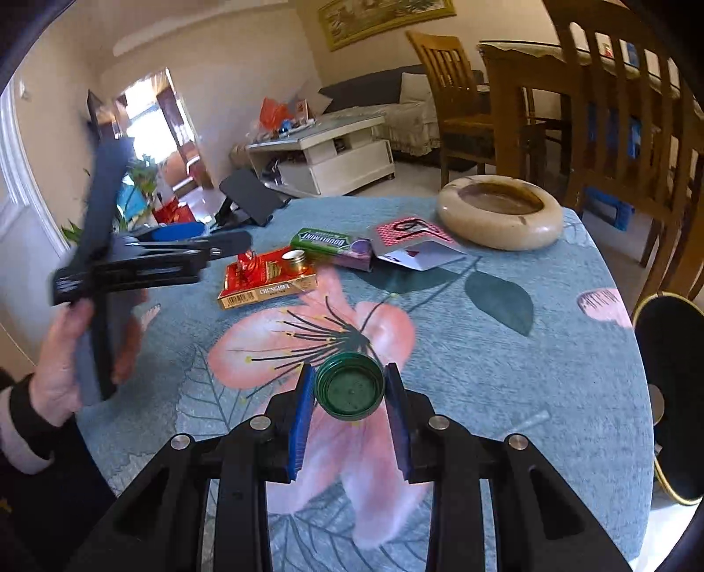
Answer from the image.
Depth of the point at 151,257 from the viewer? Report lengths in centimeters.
12.7cm

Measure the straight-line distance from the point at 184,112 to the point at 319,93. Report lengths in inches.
70.9in

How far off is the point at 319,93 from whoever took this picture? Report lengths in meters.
2.834m

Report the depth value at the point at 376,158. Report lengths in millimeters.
1512mm

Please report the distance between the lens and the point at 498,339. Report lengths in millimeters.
156mm

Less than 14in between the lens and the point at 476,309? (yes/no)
yes

